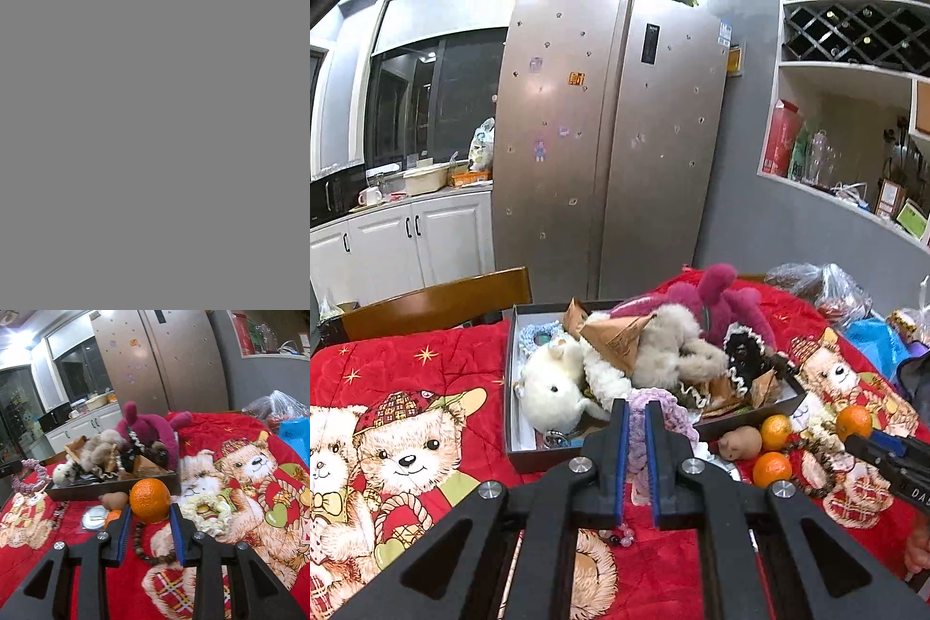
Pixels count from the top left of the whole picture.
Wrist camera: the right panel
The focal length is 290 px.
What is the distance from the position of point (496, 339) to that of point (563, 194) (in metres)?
0.831

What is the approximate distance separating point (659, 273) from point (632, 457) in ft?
4.180

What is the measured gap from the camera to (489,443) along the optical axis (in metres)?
0.238

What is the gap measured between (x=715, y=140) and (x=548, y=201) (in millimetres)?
801

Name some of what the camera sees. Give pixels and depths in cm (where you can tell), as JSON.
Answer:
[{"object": "dark box", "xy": [517, 458], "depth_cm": 20.0}, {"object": "pink crocheted ring", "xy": [669, 420]}, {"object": "wooden chair", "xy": [436, 300], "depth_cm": 47.6}]

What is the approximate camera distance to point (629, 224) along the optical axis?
1.185m

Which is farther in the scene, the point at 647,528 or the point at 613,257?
the point at 613,257

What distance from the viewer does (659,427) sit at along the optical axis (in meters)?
0.098

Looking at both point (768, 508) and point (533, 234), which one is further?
point (533, 234)

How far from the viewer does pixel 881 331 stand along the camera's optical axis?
36.1 cm

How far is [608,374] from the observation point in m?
0.239

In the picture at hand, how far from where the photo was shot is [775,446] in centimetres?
24.0

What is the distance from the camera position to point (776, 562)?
42 millimetres

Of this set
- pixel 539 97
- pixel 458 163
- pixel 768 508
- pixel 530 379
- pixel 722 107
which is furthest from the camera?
pixel 458 163

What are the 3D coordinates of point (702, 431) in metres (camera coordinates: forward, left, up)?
(0.240, -0.074, -0.108)

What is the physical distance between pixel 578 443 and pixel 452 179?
5.383 feet

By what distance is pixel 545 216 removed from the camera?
3.495 feet

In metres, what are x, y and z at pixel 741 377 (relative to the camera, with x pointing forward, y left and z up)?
(0.266, -0.119, -0.065)
